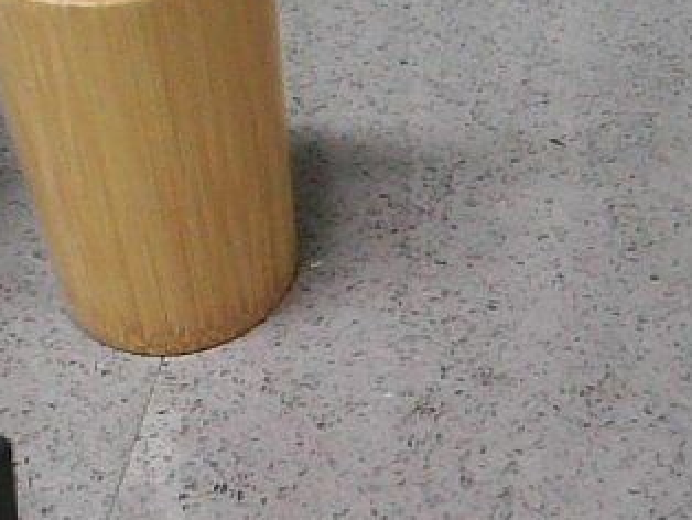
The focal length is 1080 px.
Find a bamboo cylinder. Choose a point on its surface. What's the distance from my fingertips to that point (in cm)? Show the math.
Where the fingertips would meet: pixel (373, 492), depth: about 11.7 cm
Bamboo cylinder: pixel (139, 71), depth: about 27.3 cm
Ahead = object depth - fingertip depth = 27.3 - 11.7 = 15.6 cm
Right of the fingertips: about -5.5 cm
Down from the fingertips: about -6.3 cm
Total distance = sqrt(ahead^2 + right^2 + down^2) = sqrt(15.6^2 + (-5.5)^2 + (-6.3)^2) = 17.7 cm
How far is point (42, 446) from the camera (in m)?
0.321
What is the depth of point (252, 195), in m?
0.315
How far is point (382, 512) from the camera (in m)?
0.300
